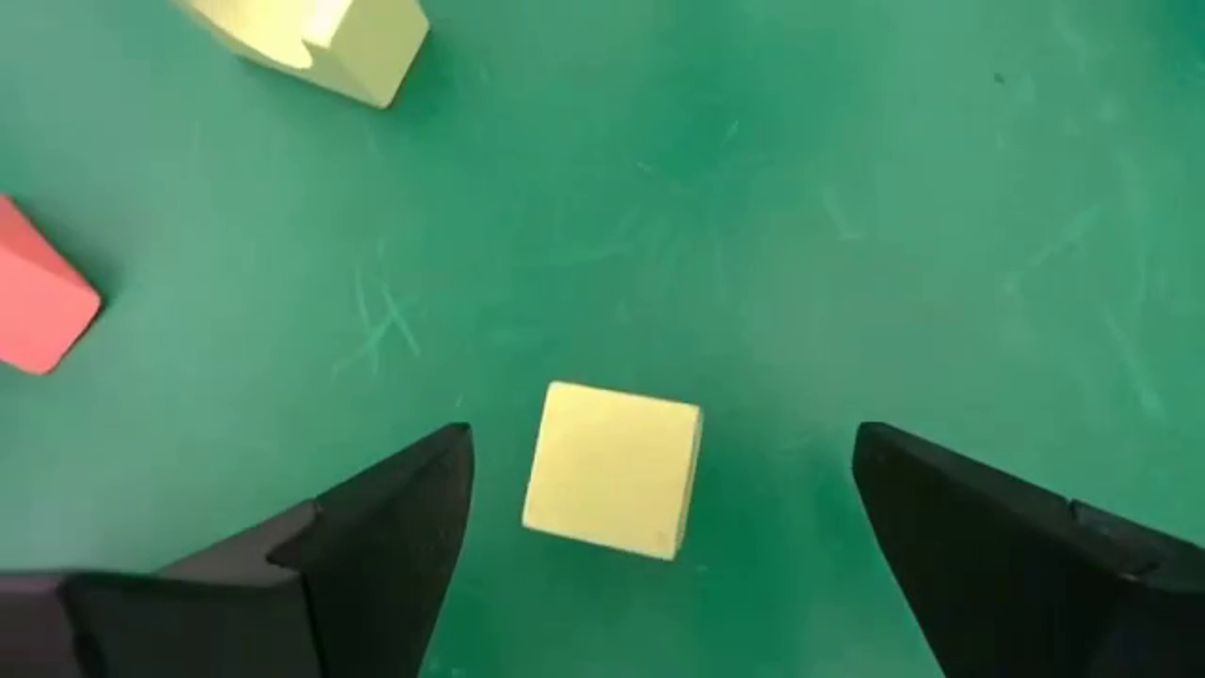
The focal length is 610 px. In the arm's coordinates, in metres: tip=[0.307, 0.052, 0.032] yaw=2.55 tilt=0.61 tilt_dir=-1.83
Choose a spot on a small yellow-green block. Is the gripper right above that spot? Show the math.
Small yellow-green block: at (612, 468)
Going straight down, the gripper lands at: (675, 450)
Error right in the image ~ -0.012 m
Error up in the image ~ -0.003 m
Image right, in the arm's axes = (cos(yaw), sin(yaw)) = (cos(2.55), sin(2.55)) = (-0.830, 0.558)
Image up, in the arm's axes = (-sin(yaw), cos(yaw)) = (-0.558, -0.830)
Move = error right * image right + error up * image up = -0.012 * (-0.830, 0.558) + (-0.003) * (-0.558, -0.830) = (0.012, -0.004) m
Goal = tip + move = (0.307, 0.052) + (0.012, -0.004) = (0.319, 0.048) m
Distance to move = sqrt(0.012**2 + (-0.004)**2) = 0.013 m
Lined up (within 0.02 m)? 0.013 < 0.02, so yes
